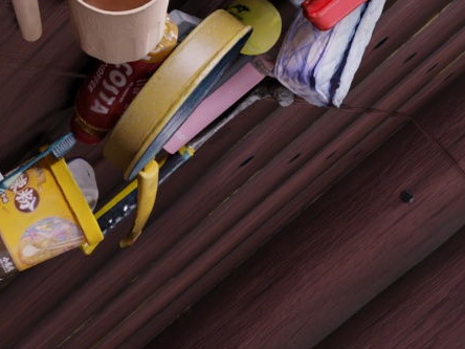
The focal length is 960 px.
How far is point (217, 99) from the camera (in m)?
1.116
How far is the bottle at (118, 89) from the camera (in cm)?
93.7
